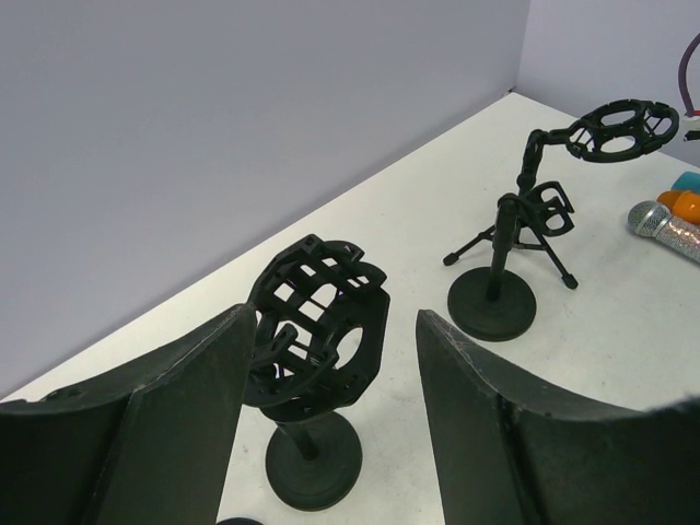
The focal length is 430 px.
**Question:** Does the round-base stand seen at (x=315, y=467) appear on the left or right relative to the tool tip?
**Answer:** left

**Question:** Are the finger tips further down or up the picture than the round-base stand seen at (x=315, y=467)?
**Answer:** up

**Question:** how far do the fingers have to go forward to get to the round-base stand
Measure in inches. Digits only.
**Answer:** 2

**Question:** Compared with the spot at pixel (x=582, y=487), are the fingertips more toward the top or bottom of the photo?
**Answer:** top

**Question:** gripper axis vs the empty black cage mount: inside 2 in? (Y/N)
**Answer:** N

